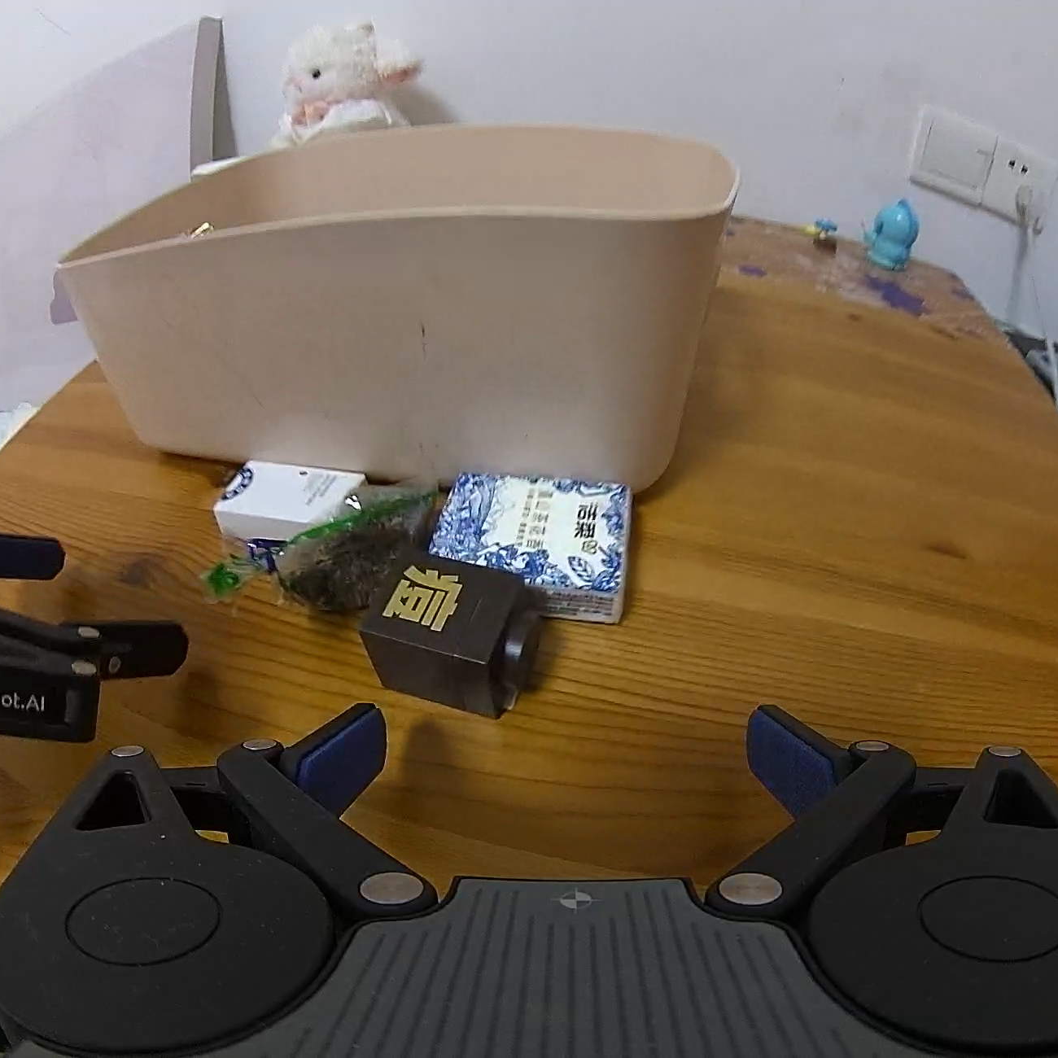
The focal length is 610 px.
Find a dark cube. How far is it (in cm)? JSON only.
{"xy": [449, 633], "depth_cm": 15.1}
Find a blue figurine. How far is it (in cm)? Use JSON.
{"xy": [893, 237], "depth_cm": 43.2}
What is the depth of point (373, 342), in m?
0.168
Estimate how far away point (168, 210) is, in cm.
22.6
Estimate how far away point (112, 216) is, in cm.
49.0
